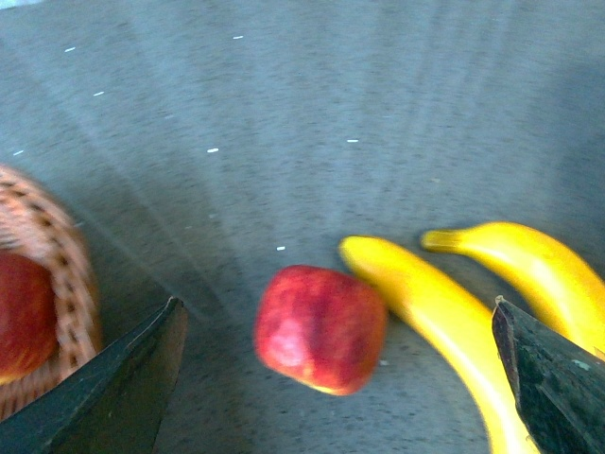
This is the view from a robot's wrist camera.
depth to the spot at pixel (51,430):
5.8 centimetres
range to the spot at pixel (399,408):
23.0 centimetres
more distant: the spot at pixel (571,15) or the spot at pixel (77,392):
the spot at pixel (571,15)
foreground pick, the spot at pixel (317,125) vs the spot at pixel (143,258):
the spot at pixel (143,258)
distance from camera to the spot at pixel (481,215):
28.3 centimetres
